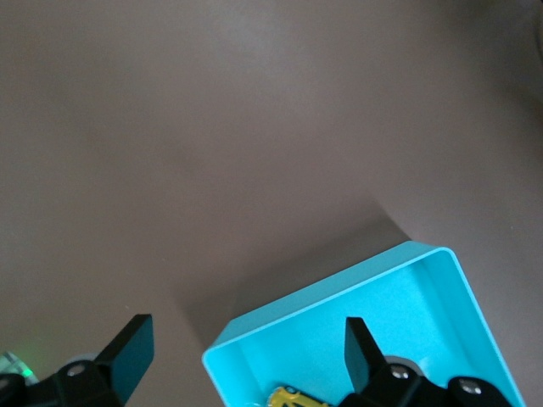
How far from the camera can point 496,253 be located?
45.6 centimetres

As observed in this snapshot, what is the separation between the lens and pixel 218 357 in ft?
1.334

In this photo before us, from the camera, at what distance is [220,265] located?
48.2cm

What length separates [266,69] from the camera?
45.7 centimetres

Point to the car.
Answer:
(297, 397)

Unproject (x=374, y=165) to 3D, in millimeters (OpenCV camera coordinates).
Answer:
(141, -55, 458)

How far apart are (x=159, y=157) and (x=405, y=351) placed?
0.457m

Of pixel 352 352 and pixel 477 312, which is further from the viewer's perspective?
pixel 477 312

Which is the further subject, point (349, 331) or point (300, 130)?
point (300, 130)

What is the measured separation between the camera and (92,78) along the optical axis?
1.551ft

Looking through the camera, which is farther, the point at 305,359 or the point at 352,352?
the point at 305,359

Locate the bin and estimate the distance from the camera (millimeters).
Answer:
(355,281), 385 millimeters

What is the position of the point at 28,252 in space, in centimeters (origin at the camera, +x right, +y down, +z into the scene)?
(-37.6, 7.3, 49.8)

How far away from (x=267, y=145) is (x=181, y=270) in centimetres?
22.4

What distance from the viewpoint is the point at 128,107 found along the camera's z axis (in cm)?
47.3

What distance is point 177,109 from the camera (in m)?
0.469

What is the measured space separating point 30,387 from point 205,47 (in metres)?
0.453

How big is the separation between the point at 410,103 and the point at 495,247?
23.4 centimetres

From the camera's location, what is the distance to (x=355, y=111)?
1.489 feet
